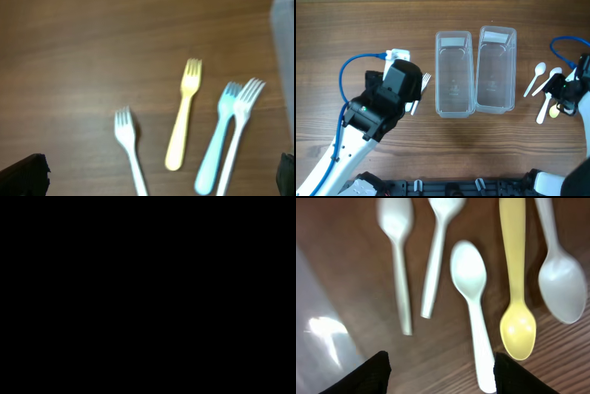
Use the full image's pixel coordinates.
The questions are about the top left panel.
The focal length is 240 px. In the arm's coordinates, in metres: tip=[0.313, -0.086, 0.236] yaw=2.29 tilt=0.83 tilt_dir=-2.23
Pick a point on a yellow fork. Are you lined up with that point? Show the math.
Yellow fork: at (184, 116)
Going straight down, the gripper lands at: (199, 167)
Error right in the picture ≈ -0.018 m
Error up in the picture ≈ 0.069 m
Picture right, in the arm's axes = (cos(yaw), sin(yaw)) = (cos(2.29), sin(2.29)) = (-0.659, 0.752)
Picture up, in the arm's axes = (-sin(yaw), cos(yaw)) = (-0.752, -0.659)
Move = error right · picture right + error up · picture up = -0.018 · (-0.659, 0.752) + 0.069 · (-0.752, -0.659) = (-0.040, -0.059) m
Goal = tip + move = (0.313, -0.086) + (-0.040, -0.059) = (0.273, -0.145) m
Distance to move = √((-0.040)² + (-0.059)²) = 0.071 m
Lined up (within 0.02 m)? 0.071 ≥ 0.02, so no
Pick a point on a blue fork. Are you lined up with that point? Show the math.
Blue fork: at (215, 140)
Going straight down, the gripper lands at: (199, 167)
Error right in the picture ≈ 0.022 m
Error up in the picture ≈ 0.036 m
Picture right, in the arm's axes = (cos(yaw), sin(yaw)) = (cos(2.29), sin(2.29)) = (-0.659, 0.752)
Picture up, in the arm's axes = (-sin(yaw), cos(yaw)) = (-0.752, -0.659)
Move = error right · picture right + error up · picture up = 0.022 · (-0.659, 0.752) + 0.036 · (-0.752, -0.659) = (-0.042, -0.007) m
Goal = tip + move = (0.313, -0.086) + (-0.042, -0.007) = (0.271, -0.093) m
Distance to move = √((-0.042)² + (-0.007)²) = 0.043 m
Lined up (within 0.02 m)? 0.043 ≥ 0.02, so no
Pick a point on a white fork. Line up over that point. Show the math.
White fork: at (130, 157)
Going straight down, the gripper lands at: (199, 167)
Error right in the picture ≈ -0.097 m
Error up in the picture ≈ 0.013 m
Picture right, in the arm's axes = (cos(yaw), sin(yaw)) = (cos(2.29), sin(2.29)) = (-0.659, 0.752)
Picture up, in the arm's axes = (-sin(yaw), cos(yaw)) = (-0.752, -0.659)
Move = error right · picture right + error up · picture up = -0.097 · (-0.659, 0.752) + 0.013 · (-0.752, -0.659) = (0.054, -0.082) m
Goal = tip + move = (0.313, -0.086) + (0.054, -0.082) = (0.367, -0.168) m
Distance to move = √(0.054² + (-0.082)²) = 0.098 m
Lined up before moving (within 0.02 m)? 0.098 ≥ 0.02, so no
